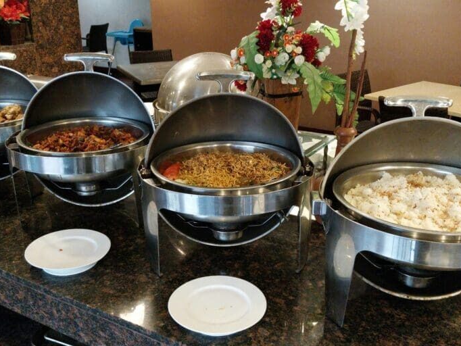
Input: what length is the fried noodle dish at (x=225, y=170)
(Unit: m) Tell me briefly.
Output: About 0.31 metres, I think.
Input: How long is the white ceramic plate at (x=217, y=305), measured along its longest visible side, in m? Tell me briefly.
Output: Roughly 0.21 metres.
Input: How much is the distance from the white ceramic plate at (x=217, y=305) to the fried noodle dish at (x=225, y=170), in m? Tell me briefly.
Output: 0.34 metres
